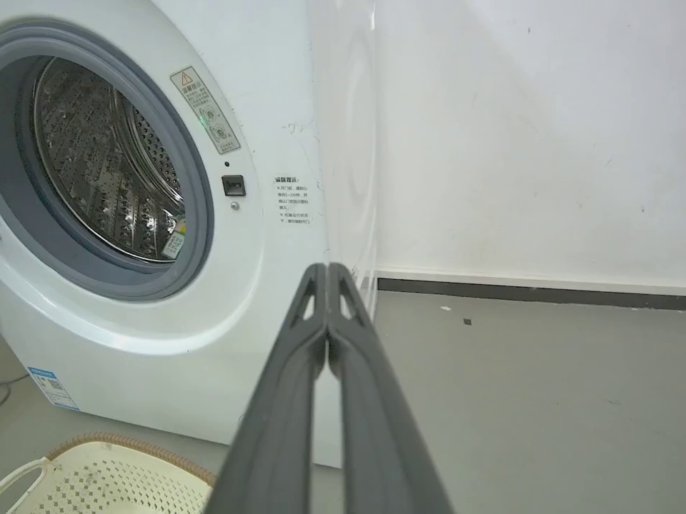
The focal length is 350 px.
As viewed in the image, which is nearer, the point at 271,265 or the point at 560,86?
the point at 271,265

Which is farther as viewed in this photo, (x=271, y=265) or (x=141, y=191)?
(x=141, y=191)

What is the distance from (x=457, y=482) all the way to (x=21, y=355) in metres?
0.774

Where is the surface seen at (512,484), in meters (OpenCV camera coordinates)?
(0.260, 0.350, 0.547)

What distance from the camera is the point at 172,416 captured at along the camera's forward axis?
57.0cm

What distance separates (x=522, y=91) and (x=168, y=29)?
2.157ft

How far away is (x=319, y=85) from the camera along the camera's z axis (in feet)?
0.920

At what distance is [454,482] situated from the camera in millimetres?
541

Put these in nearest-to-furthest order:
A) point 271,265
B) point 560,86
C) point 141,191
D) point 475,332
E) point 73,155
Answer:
point 271,265
point 73,155
point 560,86
point 141,191
point 475,332

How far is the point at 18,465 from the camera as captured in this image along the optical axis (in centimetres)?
57.5

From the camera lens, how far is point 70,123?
607mm

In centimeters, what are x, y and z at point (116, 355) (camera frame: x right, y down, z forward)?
(-34.7, 15.2, 51.1)

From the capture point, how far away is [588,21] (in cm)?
62.5

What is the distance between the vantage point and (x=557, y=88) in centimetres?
68.2

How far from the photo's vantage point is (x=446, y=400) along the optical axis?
68.2 centimetres

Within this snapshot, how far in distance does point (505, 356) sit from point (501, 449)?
218mm

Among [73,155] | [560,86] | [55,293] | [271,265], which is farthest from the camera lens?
[560,86]

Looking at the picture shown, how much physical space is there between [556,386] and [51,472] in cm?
84.8

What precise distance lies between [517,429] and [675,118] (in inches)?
25.69

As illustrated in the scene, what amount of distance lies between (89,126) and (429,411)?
33.68 inches

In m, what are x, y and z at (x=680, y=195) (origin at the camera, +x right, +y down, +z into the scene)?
(0.692, -0.127, 0.734)

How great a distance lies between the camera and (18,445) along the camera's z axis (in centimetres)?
61.4

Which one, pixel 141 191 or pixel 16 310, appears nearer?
pixel 16 310
